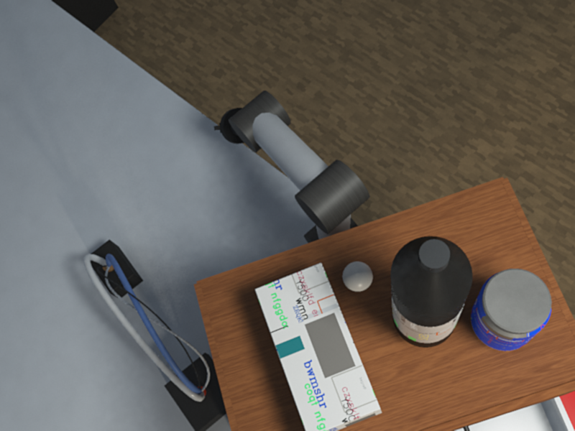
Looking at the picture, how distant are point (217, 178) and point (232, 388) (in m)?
0.72

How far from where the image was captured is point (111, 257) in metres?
1.40

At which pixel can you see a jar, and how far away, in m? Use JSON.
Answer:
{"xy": [511, 309], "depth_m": 0.817}

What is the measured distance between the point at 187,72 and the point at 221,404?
1.60 m

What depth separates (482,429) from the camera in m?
1.17

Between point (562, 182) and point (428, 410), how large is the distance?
157.9cm

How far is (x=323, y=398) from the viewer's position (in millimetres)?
866

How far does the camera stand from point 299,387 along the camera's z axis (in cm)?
87.5

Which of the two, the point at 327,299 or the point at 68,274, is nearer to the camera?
the point at 327,299

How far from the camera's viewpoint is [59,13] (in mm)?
1841

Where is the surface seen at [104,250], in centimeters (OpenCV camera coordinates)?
(-40.9, 7.8, 151.3)

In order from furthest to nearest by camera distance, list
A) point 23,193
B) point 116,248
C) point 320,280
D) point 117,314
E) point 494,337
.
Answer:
point 23,193 → point 116,248 → point 117,314 → point 320,280 → point 494,337

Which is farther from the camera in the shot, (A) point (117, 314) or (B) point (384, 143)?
(B) point (384, 143)

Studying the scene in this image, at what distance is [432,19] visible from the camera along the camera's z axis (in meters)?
2.55

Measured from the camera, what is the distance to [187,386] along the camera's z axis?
132.1 centimetres

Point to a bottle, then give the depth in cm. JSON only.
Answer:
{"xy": [429, 289], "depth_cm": 70.2}

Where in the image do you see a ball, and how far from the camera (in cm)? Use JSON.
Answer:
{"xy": [357, 276], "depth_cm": 94.8}

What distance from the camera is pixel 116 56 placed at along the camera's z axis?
1762mm

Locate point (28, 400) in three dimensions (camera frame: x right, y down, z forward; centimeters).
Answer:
(-56.8, 40.6, 148.5)

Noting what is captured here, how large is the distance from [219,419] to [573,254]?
4.411 ft

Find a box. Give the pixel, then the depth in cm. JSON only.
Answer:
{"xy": [317, 351], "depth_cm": 88.7}
